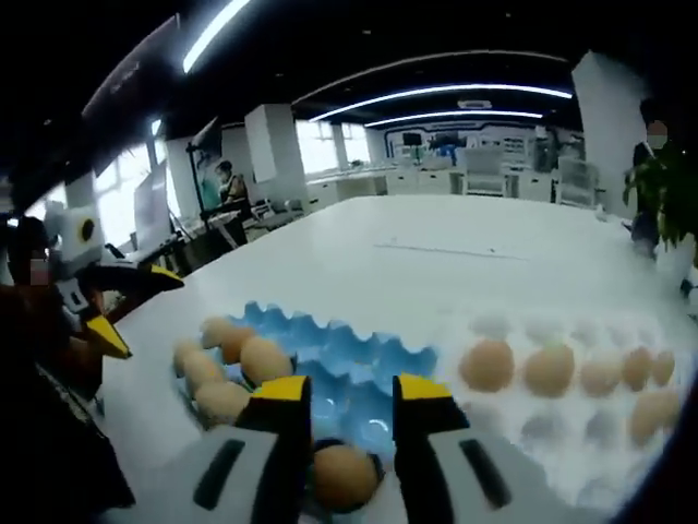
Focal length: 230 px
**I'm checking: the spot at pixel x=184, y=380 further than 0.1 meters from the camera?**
Yes

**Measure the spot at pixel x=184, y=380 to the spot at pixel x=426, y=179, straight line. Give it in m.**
2.65 meters

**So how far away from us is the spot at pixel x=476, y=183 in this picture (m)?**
2.04 meters

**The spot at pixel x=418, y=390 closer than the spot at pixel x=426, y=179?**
Yes

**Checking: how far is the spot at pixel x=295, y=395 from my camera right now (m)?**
0.08 meters

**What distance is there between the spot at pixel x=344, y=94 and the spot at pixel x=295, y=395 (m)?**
5.47 meters

